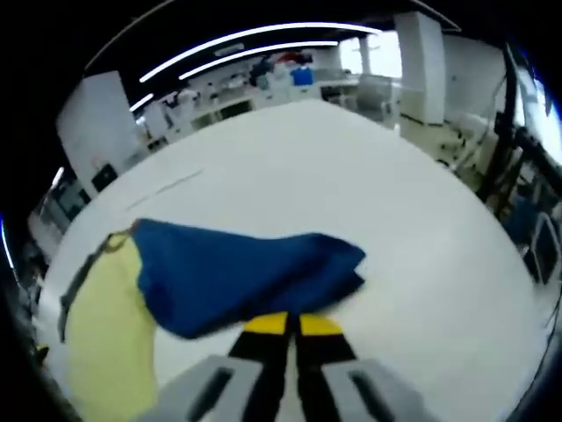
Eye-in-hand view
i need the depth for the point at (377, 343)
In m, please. 0.11 m
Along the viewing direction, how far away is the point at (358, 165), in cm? 27 cm
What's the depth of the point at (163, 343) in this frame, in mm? 126 mm
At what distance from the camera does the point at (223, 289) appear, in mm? 143 mm
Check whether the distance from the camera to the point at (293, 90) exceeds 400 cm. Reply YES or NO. NO
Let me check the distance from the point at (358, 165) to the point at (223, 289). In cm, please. 26 cm
